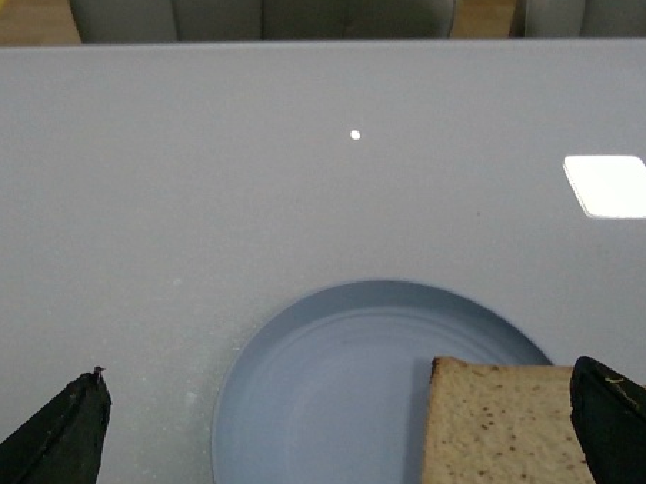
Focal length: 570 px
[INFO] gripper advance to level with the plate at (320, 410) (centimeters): 15.8
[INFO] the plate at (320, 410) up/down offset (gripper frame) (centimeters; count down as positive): 17.7
